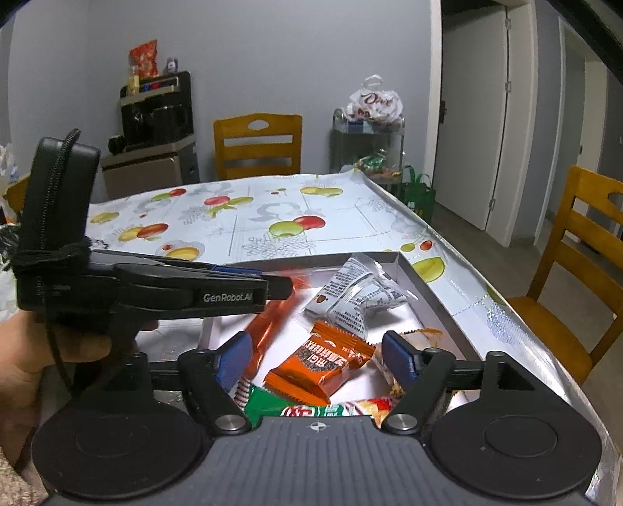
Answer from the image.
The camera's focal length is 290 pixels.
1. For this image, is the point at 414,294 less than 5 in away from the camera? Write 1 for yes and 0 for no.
0
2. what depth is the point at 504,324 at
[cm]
22.8 cm
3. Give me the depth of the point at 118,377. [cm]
6.6 cm
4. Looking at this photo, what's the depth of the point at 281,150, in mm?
1298 mm
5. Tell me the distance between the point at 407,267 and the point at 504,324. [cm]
11.5 cm
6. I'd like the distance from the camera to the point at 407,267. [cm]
29.0 cm
